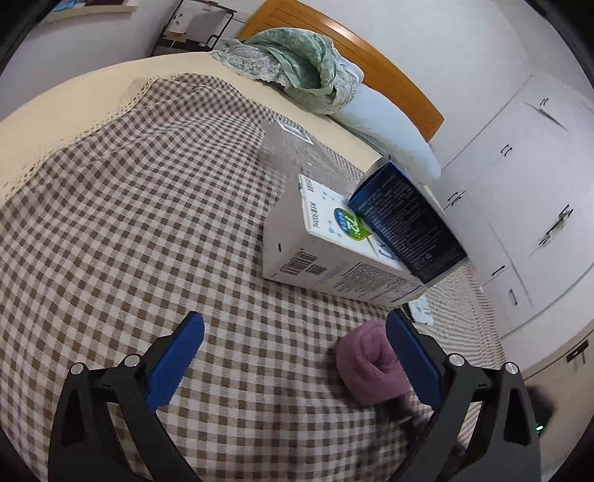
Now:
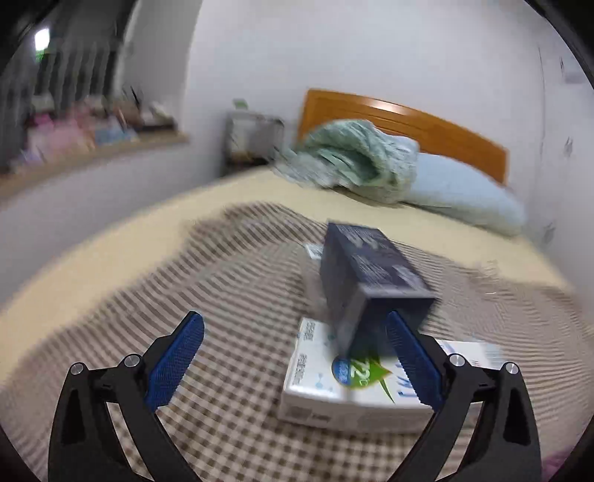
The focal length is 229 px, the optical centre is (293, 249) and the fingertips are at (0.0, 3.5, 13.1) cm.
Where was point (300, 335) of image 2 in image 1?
[302, 186]
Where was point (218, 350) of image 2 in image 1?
[187, 206]
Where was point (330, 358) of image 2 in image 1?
[331, 210]
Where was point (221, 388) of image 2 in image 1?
[198, 247]
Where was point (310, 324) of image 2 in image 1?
[306, 180]
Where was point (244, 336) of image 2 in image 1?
[212, 193]
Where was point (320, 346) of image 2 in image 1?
[322, 198]
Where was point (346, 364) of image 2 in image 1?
[343, 218]
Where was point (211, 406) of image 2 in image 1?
[193, 268]
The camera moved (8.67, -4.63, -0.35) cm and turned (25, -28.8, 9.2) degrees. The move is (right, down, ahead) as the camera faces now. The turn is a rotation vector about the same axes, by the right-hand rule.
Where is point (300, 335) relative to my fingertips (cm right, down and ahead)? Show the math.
Same point in image 1: (302, 186)
Lens distortion: small
With the camera's turn undone = (302, 186) rotated by (-25, 28.8, -9.2) degrees = (427, 277)
Parallax in x = 427 − 300 = 127 px
Pixels from centre = 427 − 293 = 134 px
Depth = (focal length × move right − pixels from centre × move ahead) ÷ parallax = (229 × 8.67 − 134 × (-0.35)) ÷ 127 = (1985.43 − (-46.9)) ÷ 127 = 2032.33 ÷ 127 = 16.0 cm
Right of the camera ≈ 0.5 cm
Down from the camera ≈ 6.4 cm
Offset = (right, down, depth) − fingertips = (0.5, 6.4, 16.0) − (0.0, 3.5, 13.1) = (0.5, 2.9, 2.9) cm
Is that point where the fingertips would close? no
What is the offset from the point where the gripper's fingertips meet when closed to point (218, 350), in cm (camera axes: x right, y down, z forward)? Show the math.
Same point in image 1: (187, 206)
Lens distortion: significant, but it mostly cancels in the depth
With the camera's turn undone = (187, 206) rotated by (-25, 28.8, -9.2) degrees = (312, 316)
Parallax in x = 312 − 218 = 94 px
Pixels from centre = 312 − 293 = 19 px
Depth = (focal length × move right − pixels from centre × move ahead) ÷ parallax = (229 × 8.67 − 19 × (-0.35)) ÷ 94 = (1985.43 − (-6.65)) ÷ 94 = 1992.08 ÷ 94 = 21.2 cm
Right of the camera ≈ -7.9 cm
Down from the camera ≈ 10.6 cm
Offset = (right, down, depth) − fingertips = (-7.9, 10.6, 21.2) − (0.0, 3.5, 13.1) = (-7.9, 7.1, 8.1) cm
Is that point where the fingertips would close? no
